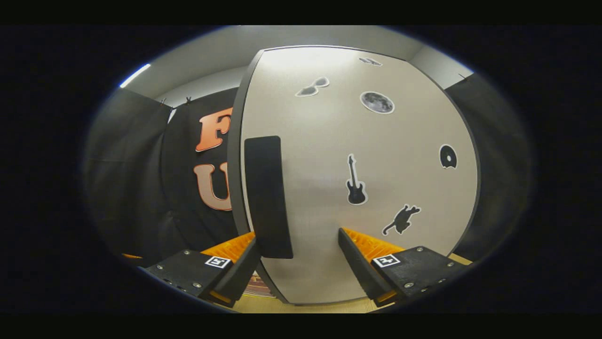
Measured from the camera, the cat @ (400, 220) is 14.1 cm away.
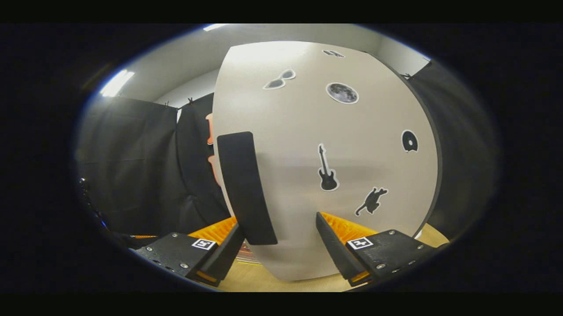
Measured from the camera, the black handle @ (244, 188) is 11.6 cm away.
